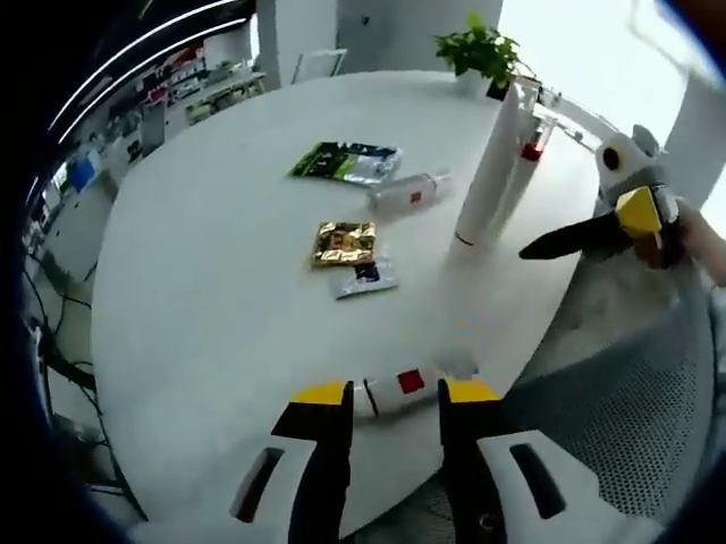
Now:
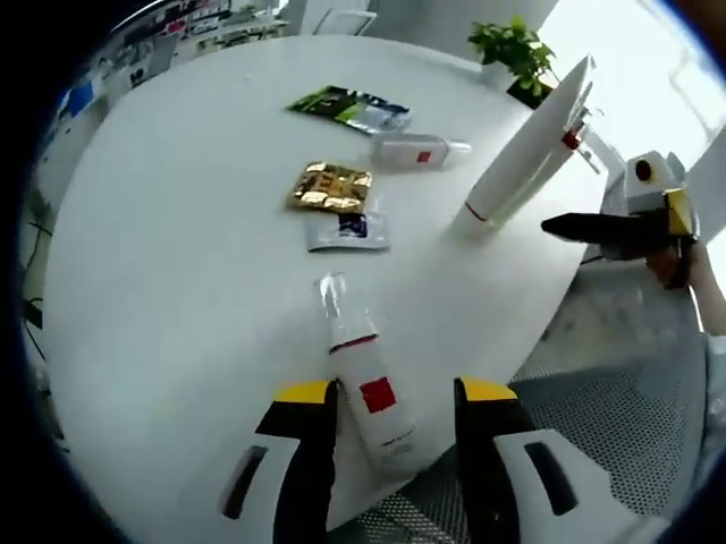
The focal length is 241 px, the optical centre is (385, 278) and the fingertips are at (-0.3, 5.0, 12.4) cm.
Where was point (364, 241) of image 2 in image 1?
[378, 284]
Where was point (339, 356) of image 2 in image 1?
[369, 383]
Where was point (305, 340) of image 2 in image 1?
[341, 374]
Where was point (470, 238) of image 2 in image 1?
[466, 260]
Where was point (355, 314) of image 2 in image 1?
[380, 346]
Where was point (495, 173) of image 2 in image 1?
[472, 202]
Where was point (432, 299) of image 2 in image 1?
[441, 321]
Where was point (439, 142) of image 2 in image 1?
[426, 179]
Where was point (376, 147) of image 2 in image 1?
[373, 199]
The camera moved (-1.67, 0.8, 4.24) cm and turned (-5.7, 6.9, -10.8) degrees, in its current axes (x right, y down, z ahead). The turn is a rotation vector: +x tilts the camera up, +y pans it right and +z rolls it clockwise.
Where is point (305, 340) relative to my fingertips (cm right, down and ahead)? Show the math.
In image 1: (341, 374)
Lens distortion: small
Corrected for the turn = (341, 374) rotated by (5.7, -6.9, 10.8) degrees = (297, 337)
Disparity in x = 297 - 305 = -8 px, too small to triangulate
Estimated depth: about 13.8 cm
Right of the camera: about -4.9 cm
Down from the camera: about 3.8 cm
From the fingertips = (right, down, depth) - fingertips = (-4.9, 3.8, 13.8) - (-0.3, 5.0, 12.4) = (-4.6, -1.2, 1.4) cm
Between the fingers? maybe
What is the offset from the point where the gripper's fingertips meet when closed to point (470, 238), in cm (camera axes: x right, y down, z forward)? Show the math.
In image 1: (466, 260)
Lens distortion: small
Corrected for the turn = (466, 260) rotated by (5.7, -6.9, 10.8) degrees = (440, 249)
Disparity in x = 440 - 470 = -30 px
Pixels from centre = 440 - 385 = 55 px
Depth = (focal length * move right - pixels from centre * move ahead) / disparity = (241 * (-1.67) - 55 * 4.24) / (-30) = (-402.47 - 233.2) / (-30) = -635.67 / (-30) = 21.2 cm
Right of the camera: about 7.8 cm
Down from the camera: about -3.7 cm
From the fingertips = (right, down, depth) - fingertips = (7.8, -3.7, 21.2) - (-0.3, 5.0, 12.4) = (8.1, -8.7, 8.8) cm
Between the fingers? no
